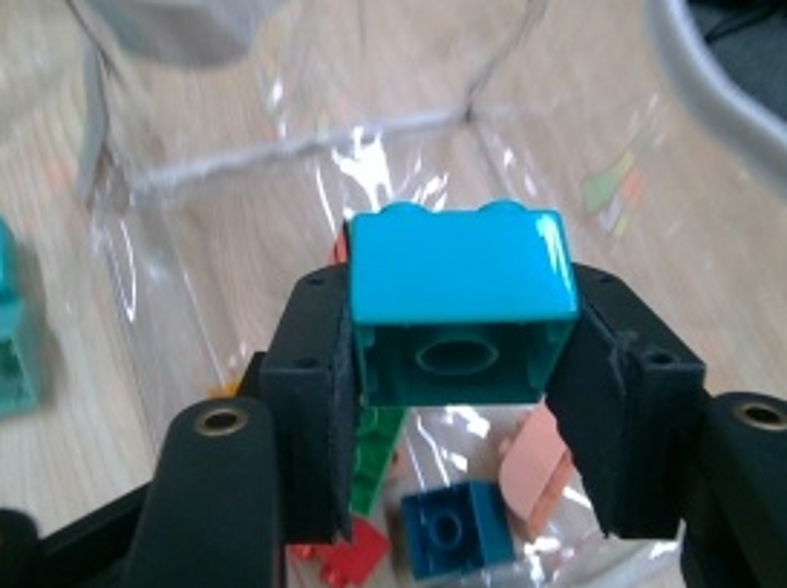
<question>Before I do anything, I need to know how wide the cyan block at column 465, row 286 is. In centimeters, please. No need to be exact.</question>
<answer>The cyan block at column 465, row 286 is approximately 3 centimeters in width.</answer>
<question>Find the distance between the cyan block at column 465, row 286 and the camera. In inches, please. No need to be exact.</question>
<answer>The estimated depth of the cyan block at column 465, row 286 from the camera is 3 inches.</answer>
